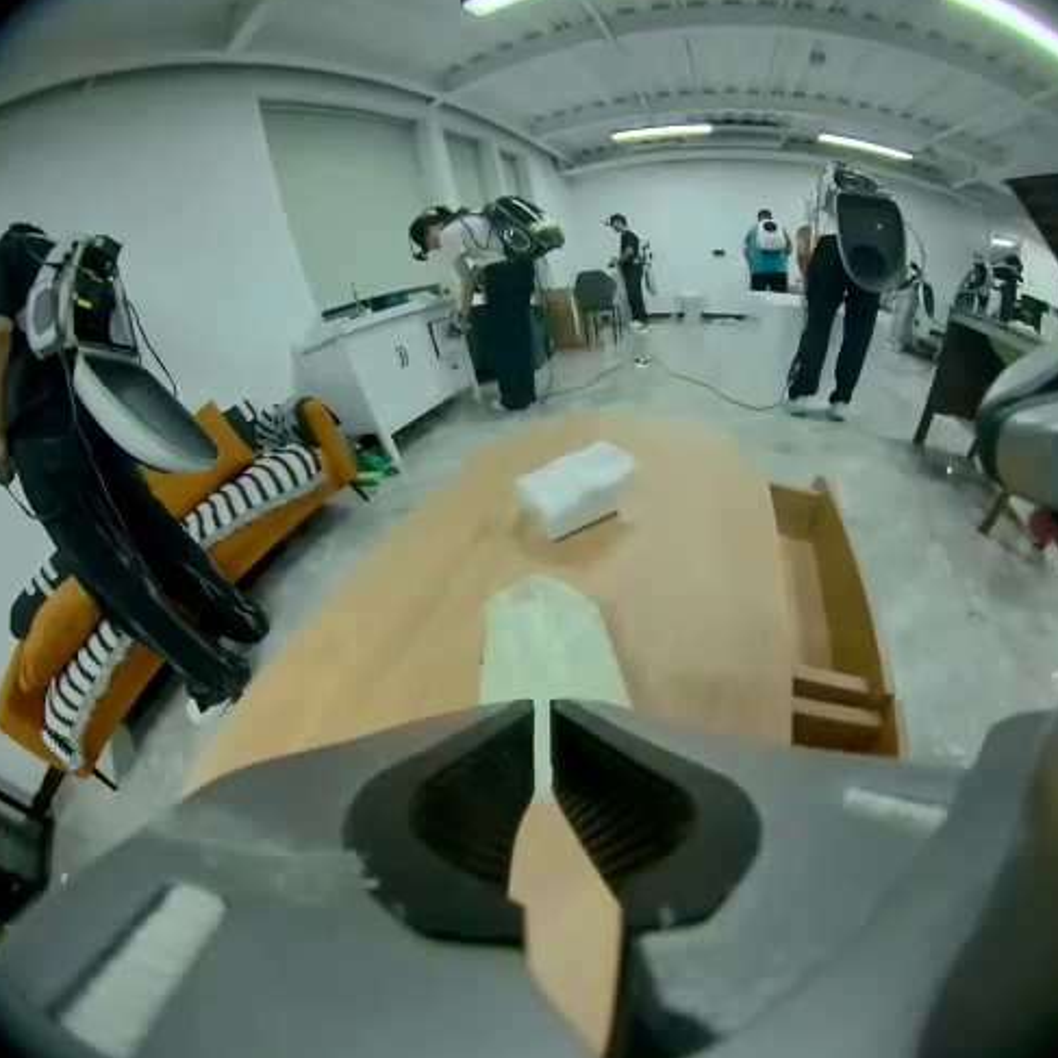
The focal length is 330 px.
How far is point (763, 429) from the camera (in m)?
1.36
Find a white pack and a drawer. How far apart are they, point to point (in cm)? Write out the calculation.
White pack: at (574, 489), depth ≈ 35.2 cm
Drawer: at (833, 602), depth ≈ 33.9 cm
Gap in the image plane ≈ 37.3 cm
Depth gap = 35.2 - 33.9 = 1.3 cm
Distance = √(gap in the image plane² + depth gap²) = √(37.3² + 1.3²) = 37.3 cm
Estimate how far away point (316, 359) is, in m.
1.43
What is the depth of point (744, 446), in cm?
126.8
